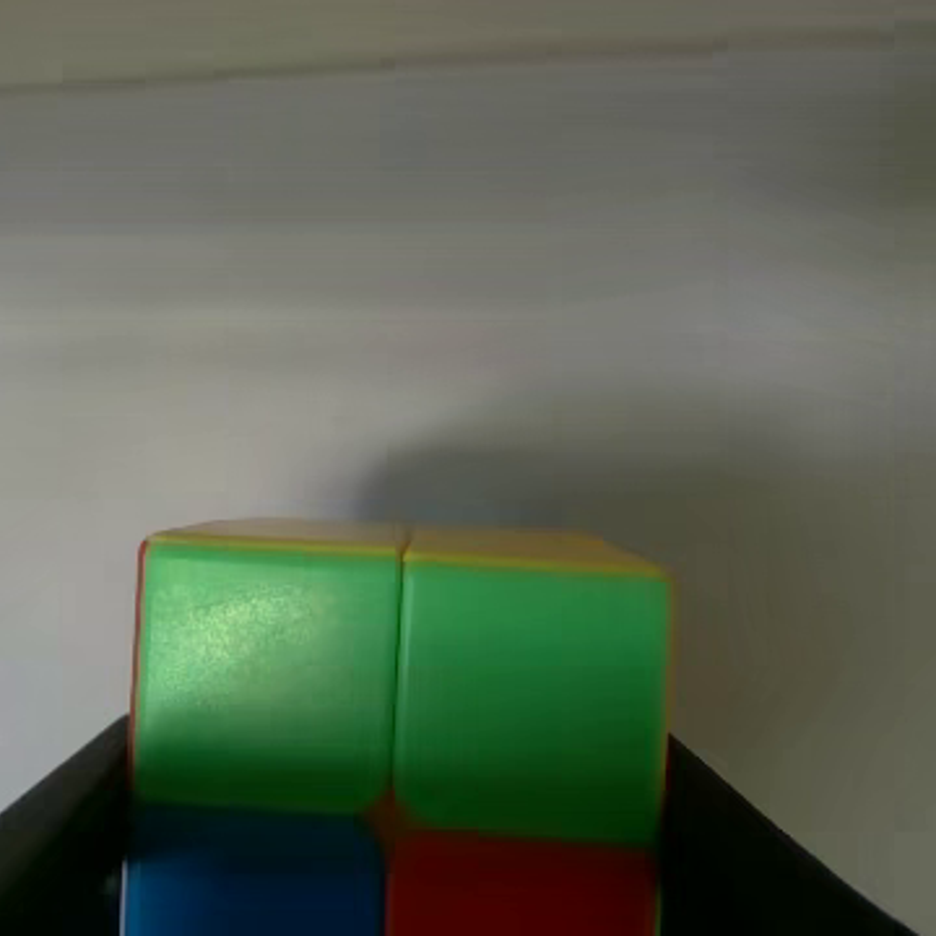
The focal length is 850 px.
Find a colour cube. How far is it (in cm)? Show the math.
Pixel: (396, 690)
Endpoints: (131, 728), (664, 728)
Apparent size = 664 - 131 = 533 px
True size ≈ 5.0 cm
Distance = focal length * true size / apparent size = 850 * 5.0 / 533 = 8.0 cm
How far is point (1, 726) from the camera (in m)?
0.16
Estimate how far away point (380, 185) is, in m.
0.19
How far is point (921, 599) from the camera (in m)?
0.15
